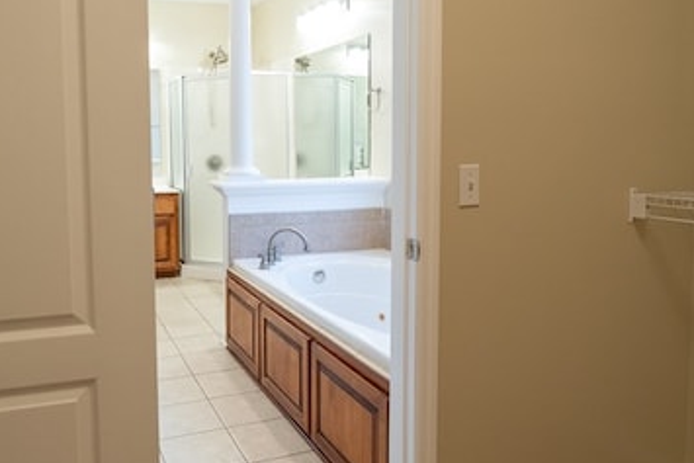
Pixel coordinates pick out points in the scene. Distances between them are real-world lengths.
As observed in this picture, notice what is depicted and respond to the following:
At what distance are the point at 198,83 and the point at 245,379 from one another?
2.88 metres

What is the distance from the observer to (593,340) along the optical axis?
75.1 inches

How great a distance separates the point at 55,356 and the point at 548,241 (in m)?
1.41

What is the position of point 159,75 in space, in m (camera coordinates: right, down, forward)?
(-2.01, -1.67, 5.36)

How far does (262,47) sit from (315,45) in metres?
1.35

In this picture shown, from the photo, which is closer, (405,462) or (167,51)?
(405,462)

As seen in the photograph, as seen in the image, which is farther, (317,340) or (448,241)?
(317,340)

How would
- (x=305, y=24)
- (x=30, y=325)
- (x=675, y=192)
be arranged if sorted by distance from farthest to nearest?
1. (x=305, y=24)
2. (x=675, y=192)
3. (x=30, y=325)

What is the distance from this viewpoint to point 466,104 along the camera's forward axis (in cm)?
154

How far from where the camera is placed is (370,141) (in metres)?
3.72

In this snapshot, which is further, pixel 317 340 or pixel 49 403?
pixel 317 340

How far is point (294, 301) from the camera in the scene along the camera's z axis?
7.97ft

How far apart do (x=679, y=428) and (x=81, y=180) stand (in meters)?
2.17

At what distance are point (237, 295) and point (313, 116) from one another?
1844 mm

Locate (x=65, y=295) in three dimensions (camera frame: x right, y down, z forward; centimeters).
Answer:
(-58, 13, 105)

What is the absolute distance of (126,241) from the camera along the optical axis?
3.52 feet

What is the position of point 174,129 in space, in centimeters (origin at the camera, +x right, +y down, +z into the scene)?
(-170, -100, 499)

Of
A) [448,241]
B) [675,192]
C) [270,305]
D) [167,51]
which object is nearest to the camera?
[448,241]

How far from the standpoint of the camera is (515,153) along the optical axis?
1.65 meters

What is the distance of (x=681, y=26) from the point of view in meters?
1.90

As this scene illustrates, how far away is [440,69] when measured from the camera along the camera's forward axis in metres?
1.47

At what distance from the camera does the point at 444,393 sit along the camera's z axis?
1.65m

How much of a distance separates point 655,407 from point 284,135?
10.5 ft
